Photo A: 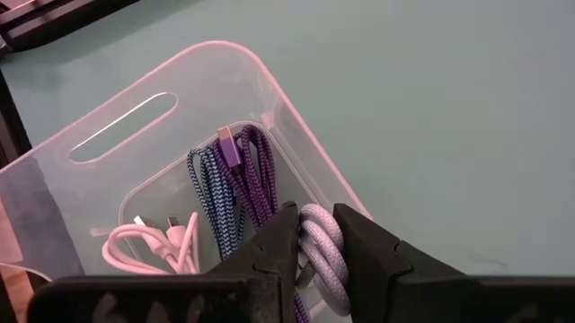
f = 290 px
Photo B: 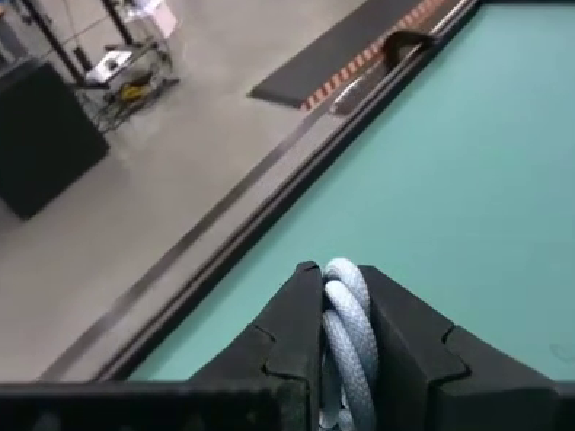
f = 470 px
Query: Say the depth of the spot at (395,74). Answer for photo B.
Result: 23.8 inches
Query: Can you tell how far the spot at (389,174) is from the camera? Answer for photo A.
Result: 7.4 inches
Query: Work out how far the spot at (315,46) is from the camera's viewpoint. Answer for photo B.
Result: 103.7 inches
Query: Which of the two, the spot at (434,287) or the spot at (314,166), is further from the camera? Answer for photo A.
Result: the spot at (314,166)
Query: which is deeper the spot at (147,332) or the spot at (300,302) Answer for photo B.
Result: the spot at (147,332)
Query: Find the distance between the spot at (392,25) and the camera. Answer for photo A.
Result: 7.8 inches
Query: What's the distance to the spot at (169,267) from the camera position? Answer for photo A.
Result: 7.1 inches
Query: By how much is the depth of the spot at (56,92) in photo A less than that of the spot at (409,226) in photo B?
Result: 9.1 inches
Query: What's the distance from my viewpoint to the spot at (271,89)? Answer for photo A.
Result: 7.7 inches
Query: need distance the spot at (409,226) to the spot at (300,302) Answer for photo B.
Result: 14.3 inches
